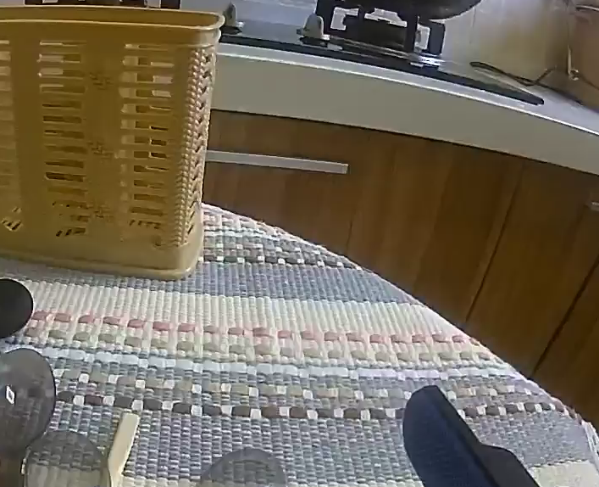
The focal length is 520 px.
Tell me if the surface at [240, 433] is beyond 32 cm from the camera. No.
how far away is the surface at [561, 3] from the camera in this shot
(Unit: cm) It's 105.8 cm away.
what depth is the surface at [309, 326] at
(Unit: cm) 28.1 cm from the camera.
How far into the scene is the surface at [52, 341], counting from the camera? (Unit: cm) I'd estimate 22.9 cm.
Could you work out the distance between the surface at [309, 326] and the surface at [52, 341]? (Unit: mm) Straight line: 134 mm.
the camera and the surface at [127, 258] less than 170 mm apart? No.
